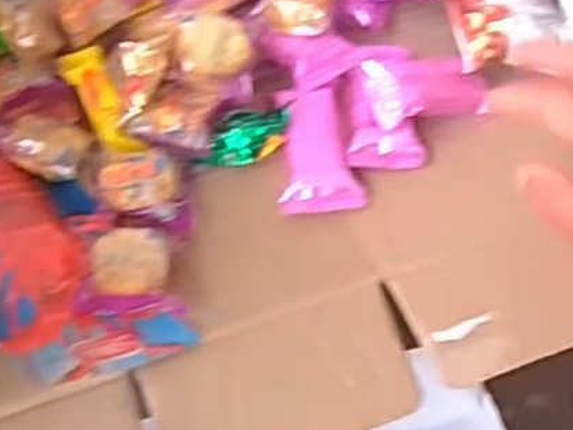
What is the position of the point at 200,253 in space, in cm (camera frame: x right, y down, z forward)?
(-4.7, 2.1, 46.8)

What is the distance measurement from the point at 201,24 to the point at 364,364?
0.689 ft

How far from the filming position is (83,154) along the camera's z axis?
0.49 metres

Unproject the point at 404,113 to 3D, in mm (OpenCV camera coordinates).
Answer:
(66, -57, 500)

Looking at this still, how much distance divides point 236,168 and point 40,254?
0.12m

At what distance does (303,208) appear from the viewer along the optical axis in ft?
1.59

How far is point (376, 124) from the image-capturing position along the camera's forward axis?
49.9 cm

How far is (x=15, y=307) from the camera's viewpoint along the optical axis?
16.97 inches

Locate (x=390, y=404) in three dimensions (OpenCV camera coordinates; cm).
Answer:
(5.4, 10.0, 45.4)

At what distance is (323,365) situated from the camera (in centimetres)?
45.5

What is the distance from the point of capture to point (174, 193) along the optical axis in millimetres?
481

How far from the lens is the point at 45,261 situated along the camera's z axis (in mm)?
457

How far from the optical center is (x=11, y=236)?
0.46 meters

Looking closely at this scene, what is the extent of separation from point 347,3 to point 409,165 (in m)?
0.12

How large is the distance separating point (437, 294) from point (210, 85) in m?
0.17

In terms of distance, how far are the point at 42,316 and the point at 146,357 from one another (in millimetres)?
58

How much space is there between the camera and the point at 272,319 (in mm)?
461
